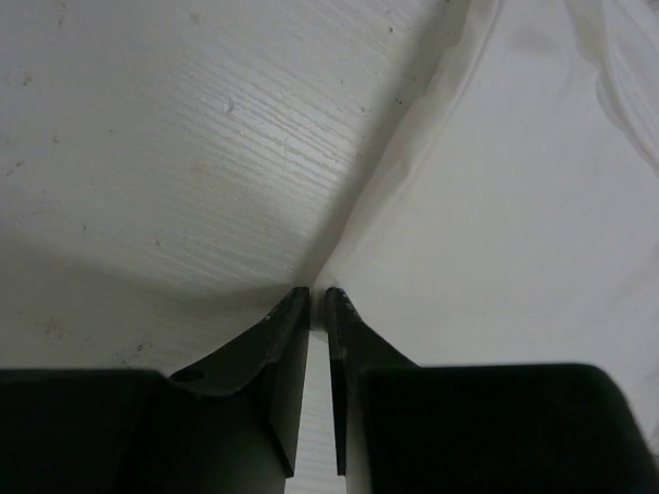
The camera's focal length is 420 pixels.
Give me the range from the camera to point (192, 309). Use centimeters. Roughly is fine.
around 14 centimeters
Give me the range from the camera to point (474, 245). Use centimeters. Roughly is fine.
around 19 centimeters
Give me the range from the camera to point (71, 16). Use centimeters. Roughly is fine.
around 11 centimeters
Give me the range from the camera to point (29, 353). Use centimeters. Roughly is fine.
around 12 centimeters
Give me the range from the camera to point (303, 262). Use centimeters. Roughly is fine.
around 15 centimeters
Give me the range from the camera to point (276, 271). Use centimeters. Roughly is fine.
around 15 centimeters
